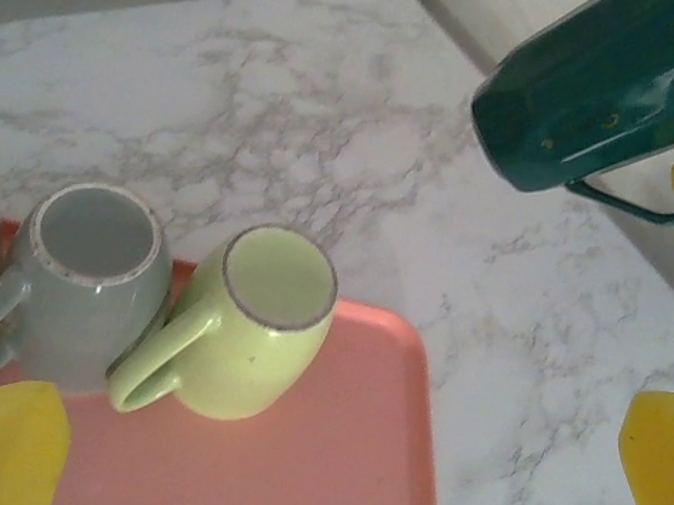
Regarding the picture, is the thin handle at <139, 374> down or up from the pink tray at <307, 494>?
Up.
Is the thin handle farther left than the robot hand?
Yes.
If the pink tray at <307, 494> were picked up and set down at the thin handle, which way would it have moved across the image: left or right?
Left.
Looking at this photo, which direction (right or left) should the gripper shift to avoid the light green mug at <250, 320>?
Right.
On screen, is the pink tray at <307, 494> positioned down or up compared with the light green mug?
Down.
